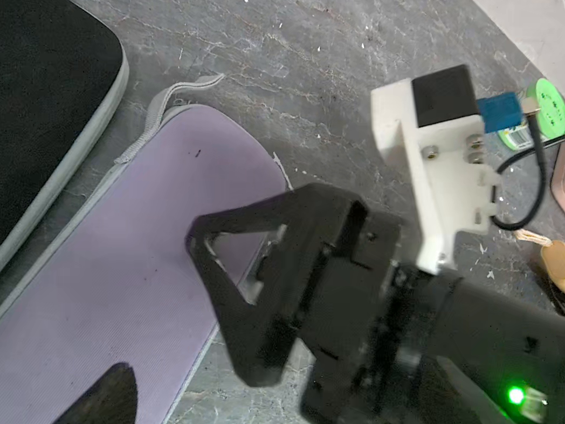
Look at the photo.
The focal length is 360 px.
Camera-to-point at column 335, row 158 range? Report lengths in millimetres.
approximately 295 millimetres
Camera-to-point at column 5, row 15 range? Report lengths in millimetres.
approximately 161 millimetres
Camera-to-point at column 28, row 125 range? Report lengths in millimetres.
approximately 157 millimetres
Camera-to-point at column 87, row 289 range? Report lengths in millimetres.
approximately 161 millimetres
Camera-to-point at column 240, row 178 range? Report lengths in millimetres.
approximately 208 millimetres
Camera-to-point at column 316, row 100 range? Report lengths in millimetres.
approximately 298 millimetres
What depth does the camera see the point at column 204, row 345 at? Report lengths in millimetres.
approximately 182 millimetres
